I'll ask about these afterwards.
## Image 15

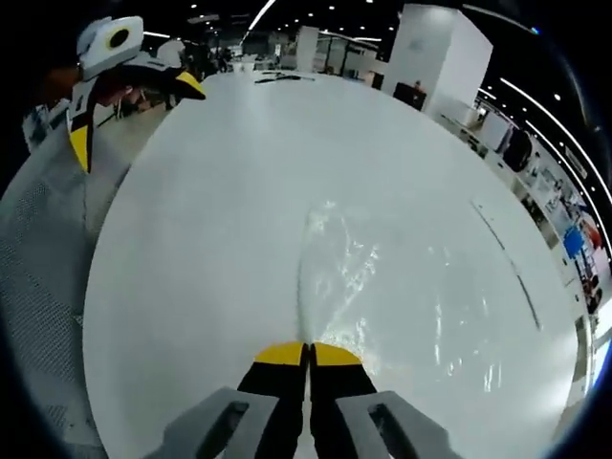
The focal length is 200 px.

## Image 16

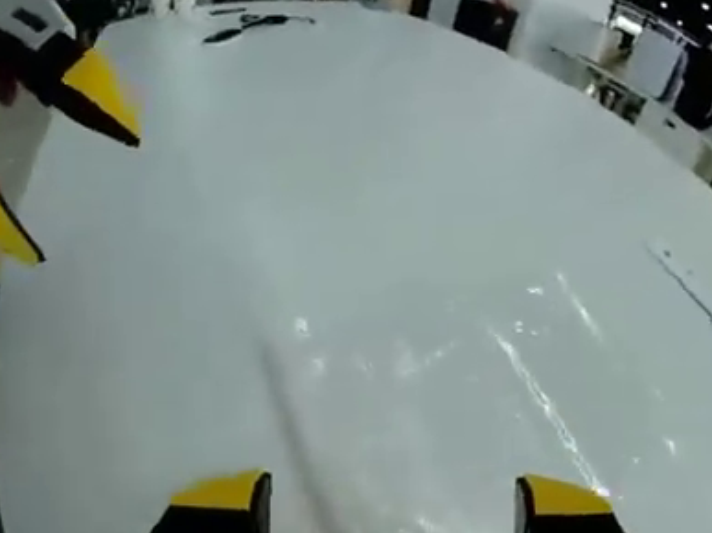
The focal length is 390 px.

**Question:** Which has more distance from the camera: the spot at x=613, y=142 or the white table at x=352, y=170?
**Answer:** Between the spot at x=613, y=142 and the white table at x=352, y=170, the one that lies farther from the camera is the spot at x=613, y=142.

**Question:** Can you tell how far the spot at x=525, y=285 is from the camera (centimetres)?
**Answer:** As far as I can tell, the spot at x=525, y=285 is 26.5 centimetres from the camera.

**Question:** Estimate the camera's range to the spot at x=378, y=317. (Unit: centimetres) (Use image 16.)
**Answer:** The photo places the spot at x=378, y=317 at a depth of 22.6 centimetres.

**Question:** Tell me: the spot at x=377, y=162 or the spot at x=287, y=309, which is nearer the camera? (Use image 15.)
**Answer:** Weighing the spot at x=377, y=162 against the spot at x=287, y=309 for camera distance, the nearer is the spot at x=287, y=309.

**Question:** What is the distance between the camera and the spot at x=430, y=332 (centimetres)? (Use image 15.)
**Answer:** Relative to the camera, the spot at x=430, y=332 sits at a depth of 13.8 centimetres.

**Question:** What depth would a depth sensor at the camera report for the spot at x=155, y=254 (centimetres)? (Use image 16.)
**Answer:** The photo places the spot at x=155, y=254 at a depth of 23.9 centimetres.

